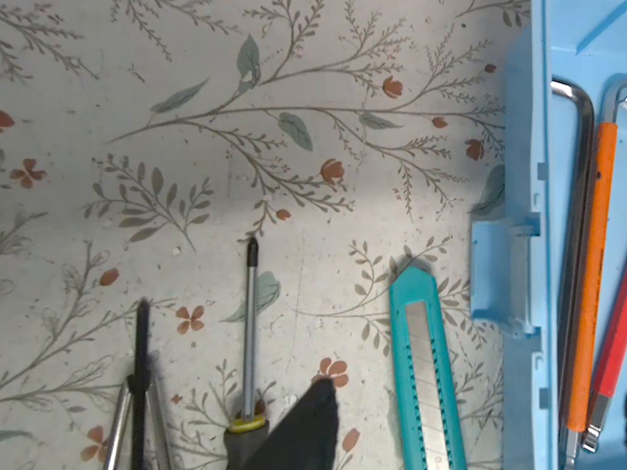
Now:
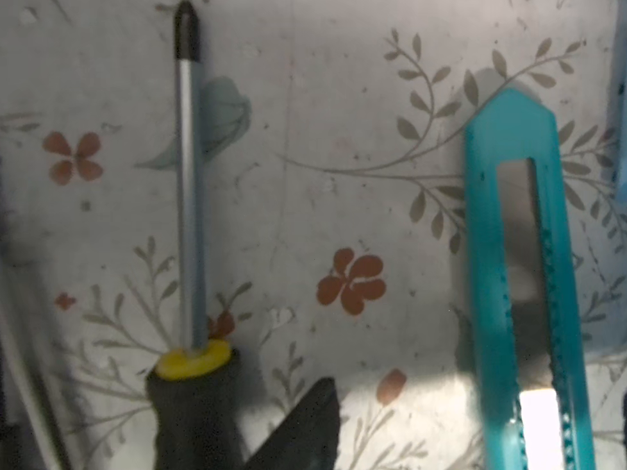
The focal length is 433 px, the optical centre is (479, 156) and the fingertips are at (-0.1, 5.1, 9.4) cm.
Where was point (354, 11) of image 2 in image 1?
[333, 233]
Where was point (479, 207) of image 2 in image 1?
[397, 329]
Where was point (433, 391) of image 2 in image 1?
[375, 441]
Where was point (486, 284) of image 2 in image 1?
[401, 371]
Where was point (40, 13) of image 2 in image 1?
[182, 248]
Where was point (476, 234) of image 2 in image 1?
[396, 343]
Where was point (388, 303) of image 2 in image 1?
[349, 388]
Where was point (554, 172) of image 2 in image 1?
[435, 307]
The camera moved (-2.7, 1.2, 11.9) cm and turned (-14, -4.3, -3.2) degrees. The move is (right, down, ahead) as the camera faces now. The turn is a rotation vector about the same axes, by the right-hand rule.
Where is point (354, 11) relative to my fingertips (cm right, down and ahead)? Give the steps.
Same point in image 1: (333, 233)
Lens distortion: small, but non-square pixels can throw off triangulation
Depth ≈ 10.7 cm
Right of the camera ≈ -3.1 cm
Down from the camera ≈ -3.4 cm
Offset = (right, down, depth) − fingertips = (-3.1, -3.4, 10.7) − (-0.1, 5.1, 9.4) = (-3.0, -8.5, 1.3) cm
Would the fingertips close on that exact spot? no
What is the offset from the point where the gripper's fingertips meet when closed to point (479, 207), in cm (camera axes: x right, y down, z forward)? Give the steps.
Same point in image 1: (397, 329)
Lens distortion: small
Corrected for the turn = (397, 329) rotated by (14, 4.3, 3.2) degrees = (428, 210)
Disparity in x = 428 − 479 = -51 px
Pixels from centre = 428 − 479 = -51 px
Depth = (focal length × move right − pixels from centre × move ahead) / disparity = (433 × (-2.7) − (-51) × 11.9) / (-51) = (-1169.1 − (-606.9)) / (-51) = -562.2 / (-51) = 11.0 cm
Right of the camera = (x − centre x) × depth / focal length = (479 − 479) × 11.0 / 433 = 0.0 cm
Down from the camera = (y − centre y) × depth / focal length = (207 − 156) × 11.0 / 433 = 1.3 cm
Offset = (right, down, depth) − fingertips = (0.0, 1.3, 11.0) − (-0.1, 5.1, 9.4) = (0.1, -3.8, 1.6) cm
Would the fingertips close on that exact spot? no
